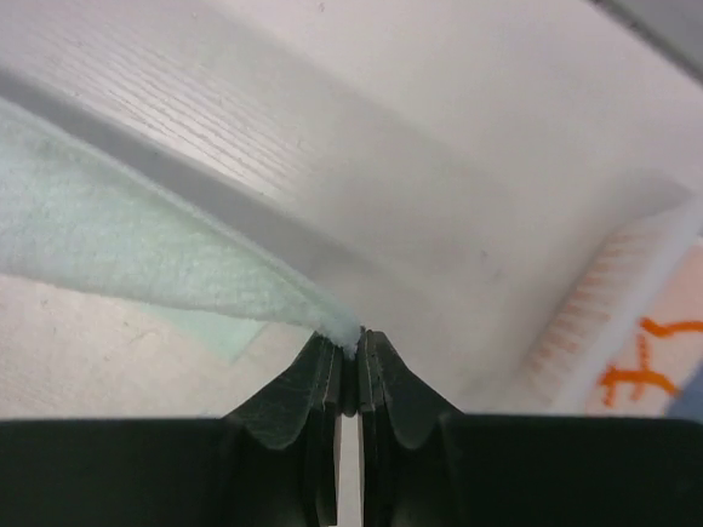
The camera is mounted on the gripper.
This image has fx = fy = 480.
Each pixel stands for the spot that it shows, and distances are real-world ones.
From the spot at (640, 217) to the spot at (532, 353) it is 11.0 cm.
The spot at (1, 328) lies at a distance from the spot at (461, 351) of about 27.6 cm.
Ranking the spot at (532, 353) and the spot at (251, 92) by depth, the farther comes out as the spot at (532, 353).
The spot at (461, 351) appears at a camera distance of 30.6 cm.
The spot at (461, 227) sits 29.0 cm from the camera.
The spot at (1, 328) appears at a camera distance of 27.4 cm.
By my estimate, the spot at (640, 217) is 30.0 cm from the camera.
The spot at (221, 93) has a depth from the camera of 26.2 cm.
